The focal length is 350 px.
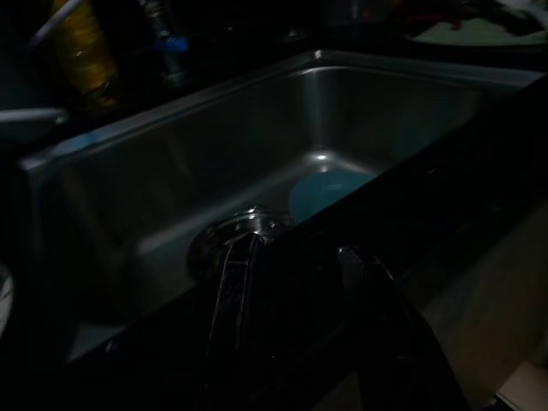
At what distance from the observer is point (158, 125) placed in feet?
1.629

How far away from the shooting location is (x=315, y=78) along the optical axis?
599mm

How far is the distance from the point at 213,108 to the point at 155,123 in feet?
0.303

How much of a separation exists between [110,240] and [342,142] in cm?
42.1

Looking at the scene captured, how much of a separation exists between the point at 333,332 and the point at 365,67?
527 millimetres

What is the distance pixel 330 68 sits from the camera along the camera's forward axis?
589 mm

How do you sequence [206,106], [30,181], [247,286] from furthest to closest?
1. [206,106]
2. [30,181]
3. [247,286]

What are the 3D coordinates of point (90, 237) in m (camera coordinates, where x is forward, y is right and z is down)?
(0.449, -0.243, 0.045)

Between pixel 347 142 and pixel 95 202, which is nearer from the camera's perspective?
pixel 95 202

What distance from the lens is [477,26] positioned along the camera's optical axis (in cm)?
50.2

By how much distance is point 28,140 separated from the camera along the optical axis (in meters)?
0.423

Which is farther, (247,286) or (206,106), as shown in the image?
(206,106)

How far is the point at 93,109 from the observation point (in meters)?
0.499

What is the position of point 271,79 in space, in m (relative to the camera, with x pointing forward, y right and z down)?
(0.573, -0.006, -0.207)

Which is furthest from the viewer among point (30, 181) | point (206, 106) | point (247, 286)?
point (206, 106)

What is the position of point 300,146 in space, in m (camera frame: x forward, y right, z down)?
(0.649, 0.047, -0.106)

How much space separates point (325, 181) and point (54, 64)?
0.433 metres

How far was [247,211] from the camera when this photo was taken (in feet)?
1.669

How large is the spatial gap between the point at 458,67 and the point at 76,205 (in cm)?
53.6

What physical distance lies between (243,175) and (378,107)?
0.252 m

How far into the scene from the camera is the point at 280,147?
62.8cm

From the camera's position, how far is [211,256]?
1.544 ft
